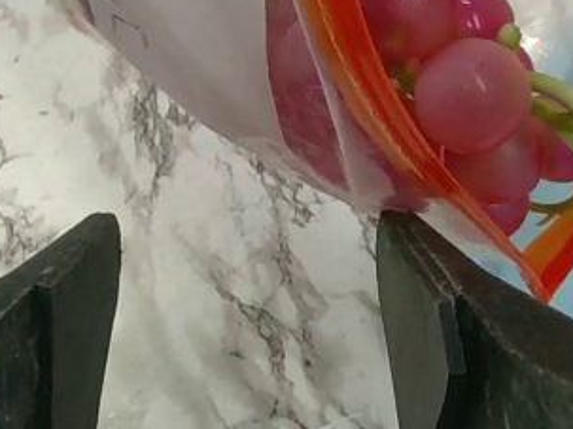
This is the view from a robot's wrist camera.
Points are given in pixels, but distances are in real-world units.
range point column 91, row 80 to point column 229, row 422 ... 24.2 cm
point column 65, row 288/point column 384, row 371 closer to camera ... Point column 65, row 288
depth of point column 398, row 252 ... 12.9 cm
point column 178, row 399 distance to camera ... 37.6 cm
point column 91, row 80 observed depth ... 48.3 cm
